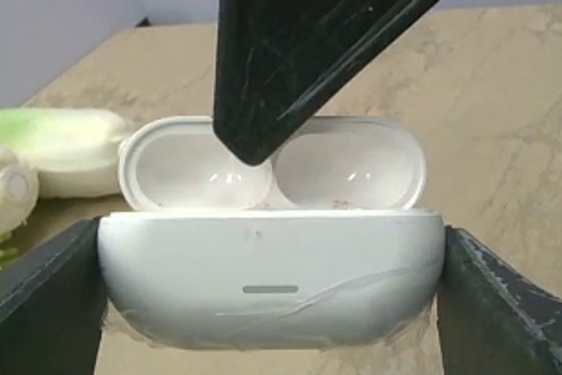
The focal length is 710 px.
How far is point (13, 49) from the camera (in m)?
0.808
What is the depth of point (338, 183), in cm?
15.2
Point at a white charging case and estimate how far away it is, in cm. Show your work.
Pixel: (305, 249)
Endpoints: (100, 233), (443, 233)
Size in pixels = 443 − 100 = 343 px
True size ≈ 6.3 cm
Depth = focal length × true size / size in pixels = 710 × 6.3 / 343 = 13.0 cm
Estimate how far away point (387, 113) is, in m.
0.586
